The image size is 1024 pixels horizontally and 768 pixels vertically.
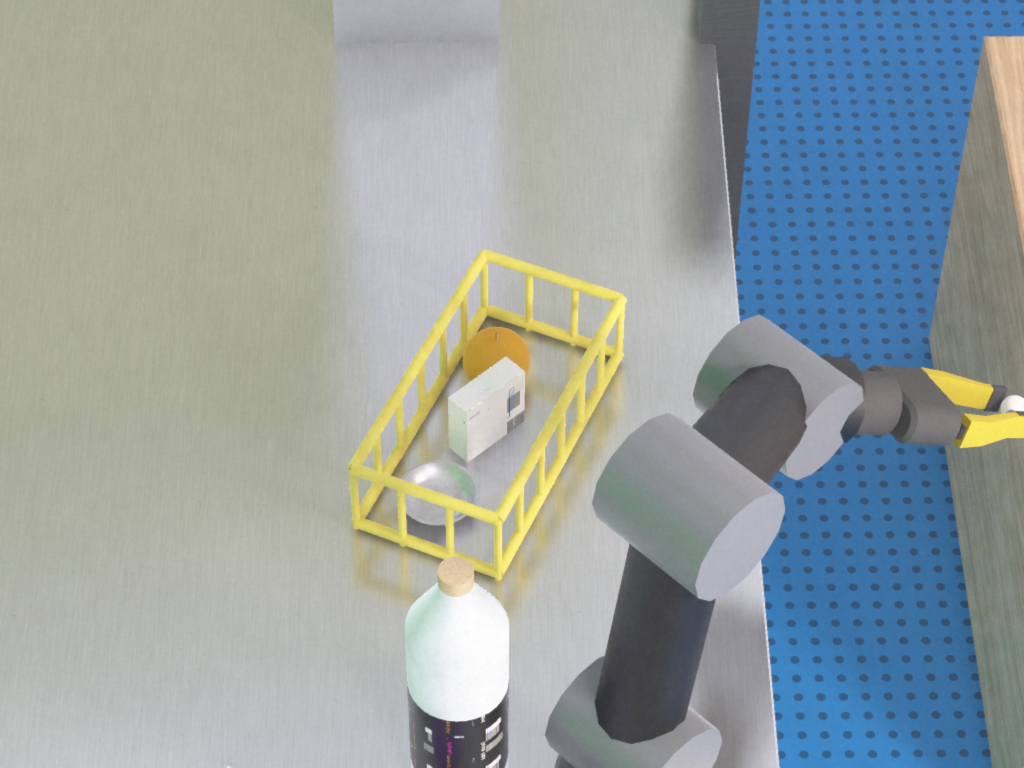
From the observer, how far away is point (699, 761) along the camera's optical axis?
238.0cm

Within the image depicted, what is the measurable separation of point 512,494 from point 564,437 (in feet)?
0.438

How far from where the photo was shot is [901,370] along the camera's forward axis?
2578mm

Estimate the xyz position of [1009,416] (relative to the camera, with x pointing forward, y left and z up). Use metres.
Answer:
(2.588, -0.471, -0.031)

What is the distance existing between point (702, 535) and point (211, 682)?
617 millimetres

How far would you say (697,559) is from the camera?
2.136m

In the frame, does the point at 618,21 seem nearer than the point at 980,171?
Yes

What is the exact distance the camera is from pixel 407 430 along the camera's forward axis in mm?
2729

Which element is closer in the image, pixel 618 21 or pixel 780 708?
pixel 618 21

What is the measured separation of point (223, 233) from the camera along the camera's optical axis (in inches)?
115.01

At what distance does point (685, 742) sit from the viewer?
2.332m

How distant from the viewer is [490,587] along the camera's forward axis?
2.620m

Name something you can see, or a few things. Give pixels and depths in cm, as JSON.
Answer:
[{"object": "bowl", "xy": [443, 483], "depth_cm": 269.6}, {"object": "bottle", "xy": [457, 673], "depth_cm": 228.2}]

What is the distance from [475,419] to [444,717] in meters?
0.426

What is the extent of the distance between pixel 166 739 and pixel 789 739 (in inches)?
46.97

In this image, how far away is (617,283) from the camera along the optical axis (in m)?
2.877

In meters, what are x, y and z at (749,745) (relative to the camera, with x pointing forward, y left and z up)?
(2.505, -0.217, -0.331)

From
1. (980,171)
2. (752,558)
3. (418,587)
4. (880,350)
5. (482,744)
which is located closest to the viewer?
(752,558)
